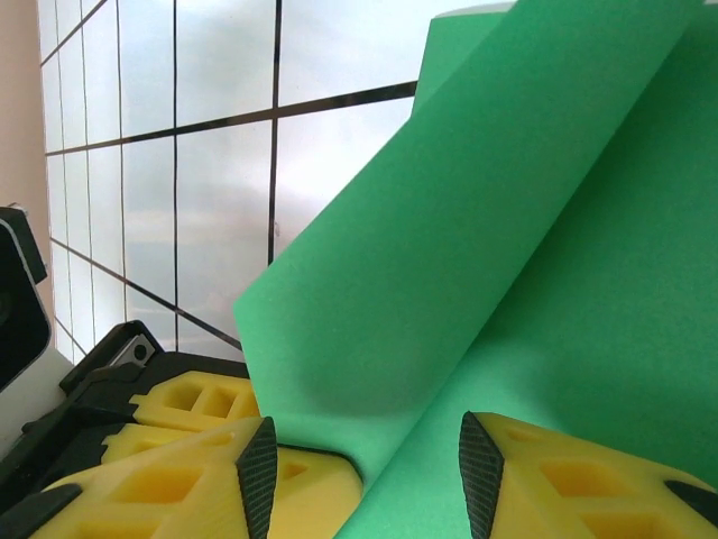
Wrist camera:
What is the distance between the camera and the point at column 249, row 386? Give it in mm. The z-distance from the camera to the point at column 249, row 386 is 133 mm.
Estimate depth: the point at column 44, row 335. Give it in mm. The camera sees the point at column 44, row 335 at a depth of 131 mm.
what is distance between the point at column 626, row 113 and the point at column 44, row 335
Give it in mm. The distance from the point at column 626, row 113 to the point at column 44, row 335 is 158 mm.
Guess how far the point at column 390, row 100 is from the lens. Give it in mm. The distance between the lens and the point at column 390, row 100 is 127 mm.
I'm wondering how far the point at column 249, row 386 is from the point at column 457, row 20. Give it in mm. The straight-line distance between the point at column 457, row 20 and the point at column 249, row 386 is 114 mm.
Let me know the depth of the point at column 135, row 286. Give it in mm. The distance from the camera to the point at column 135, row 286 is 312 mm.
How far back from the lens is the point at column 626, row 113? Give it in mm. In camera coordinates, the point at column 626, row 113 has a depth of 79 mm.
